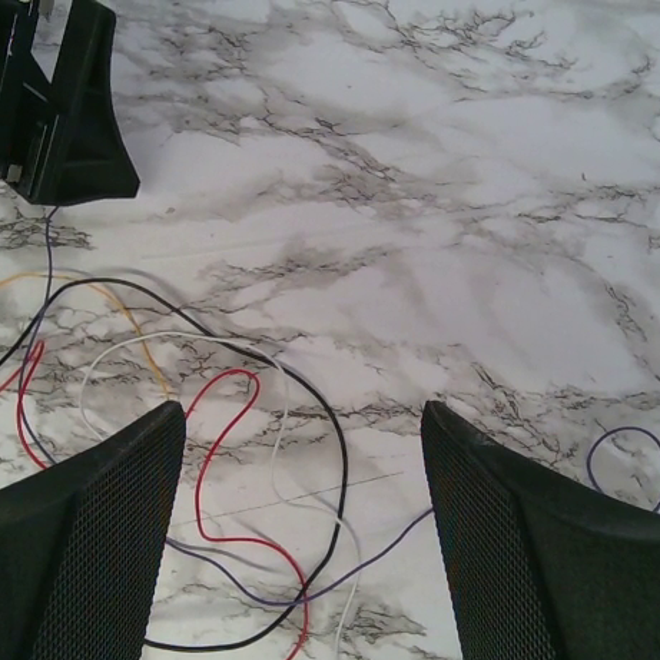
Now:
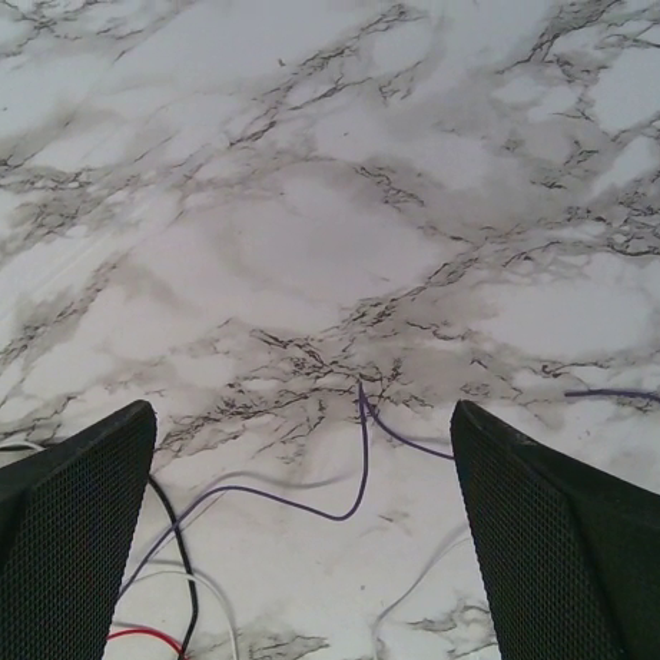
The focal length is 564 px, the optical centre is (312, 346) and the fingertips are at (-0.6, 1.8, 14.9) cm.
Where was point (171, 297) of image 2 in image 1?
[420, 301]
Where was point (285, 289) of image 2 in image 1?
[513, 345]
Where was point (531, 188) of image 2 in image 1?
out of view
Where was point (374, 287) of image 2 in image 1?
[582, 380]
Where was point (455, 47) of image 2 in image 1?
out of view
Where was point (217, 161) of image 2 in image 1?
[502, 221]
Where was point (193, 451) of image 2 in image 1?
[384, 429]
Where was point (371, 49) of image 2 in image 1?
[655, 206]
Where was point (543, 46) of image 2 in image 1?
out of view
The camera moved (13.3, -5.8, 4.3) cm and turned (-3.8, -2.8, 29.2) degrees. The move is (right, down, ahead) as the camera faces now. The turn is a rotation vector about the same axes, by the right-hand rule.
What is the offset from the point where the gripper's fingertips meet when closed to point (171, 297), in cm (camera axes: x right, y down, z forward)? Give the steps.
Match in image 1: (420, 301)
Lens distortion: small
Corrected for the turn = (420, 301) rotated by (3.8, 2.8, -29.2) degrees = (403, 209)
Parallax in x = 403 - 171 = 232 px
Pixels from centre = 403 - 312 = 91 px
Depth = (focal length * move right - pixels from centre * move ahead) / parallax = (564 * 13.3 - 91 * 4.3) / 232 = (7501.2 - 391.3) / 232 = 7109.9 / 232 = 30.6 cm
Right of the camera = (x - centre x) * depth / focal length = (171 - 312) * 30.6 / 564 = -7.7 cm
Down from the camera = (y - centre y) * depth / focal length = (297 - 346) * 30.6 / 564 = -2.7 cm
From the fingertips = (right, down, depth) - fingertips = (-7.7, -2.7, 30.6) - (-0.6, 1.8, 14.9) = (-7.1, -4.5, 15.7) cm
Between the fingers? no
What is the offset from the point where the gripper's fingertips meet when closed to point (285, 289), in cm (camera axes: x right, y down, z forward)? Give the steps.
Match in image 1: (513, 345)
Lens distortion: small
Corrected for the turn = (513, 345) rotated by (3.8, 2.8, -29.2) degrees = (509, 201)
Parallax in x = 509 - 285 = 224 px
Pixels from centre = 509 - 312 = 197 px
Depth = (focal length * move right - pixels from centre * move ahead) / parallax = (564 * 13.3 - 197 * 4.3) / 224 = (7501.2 - 847.1) / 224 = 6654.1 / 224 = 29.7 cm
Right of the camera = (x - centre x) * depth / focal length = (285 - 312) * 29.7 / 564 = -1.4 cm
Down from the camera = (y - centre y) * depth / focal length = (289 - 346) * 29.7 / 564 = -3.0 cm
From the fingertips = (right, down, depth) - fingertips = (-1.4, -3.0, 29.7) - (-0.6, 1.8, 14.9) = (-0.8, -4.8, 14.8) cm
Between the fingers? no
